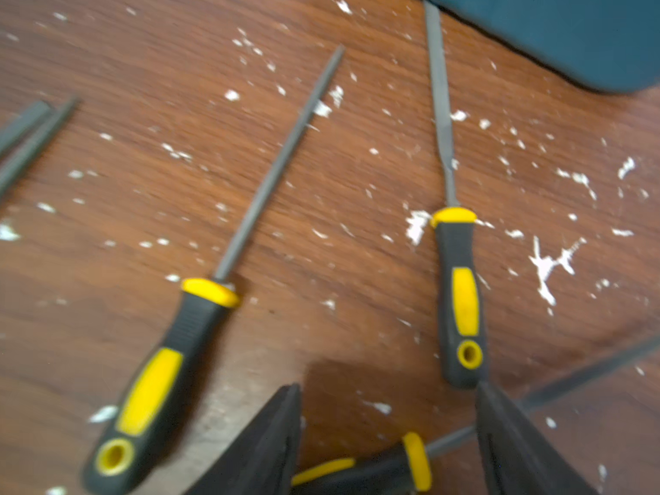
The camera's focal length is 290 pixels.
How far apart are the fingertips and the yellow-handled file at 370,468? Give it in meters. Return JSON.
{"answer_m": 0.020}
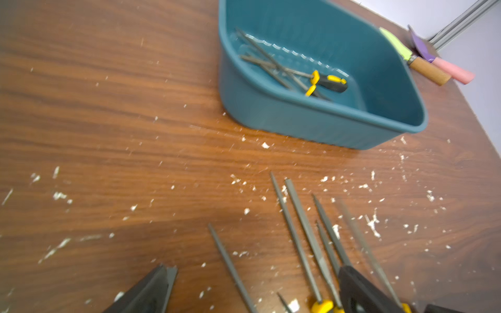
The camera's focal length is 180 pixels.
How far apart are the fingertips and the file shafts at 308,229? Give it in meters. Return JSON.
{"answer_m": 0.096}
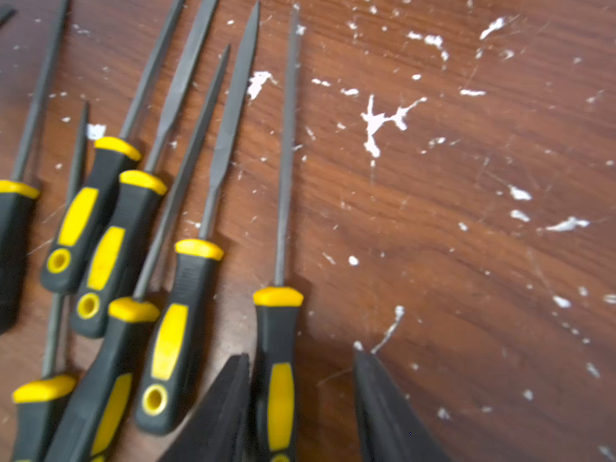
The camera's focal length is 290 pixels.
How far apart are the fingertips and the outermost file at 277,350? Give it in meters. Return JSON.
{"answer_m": 0.007}
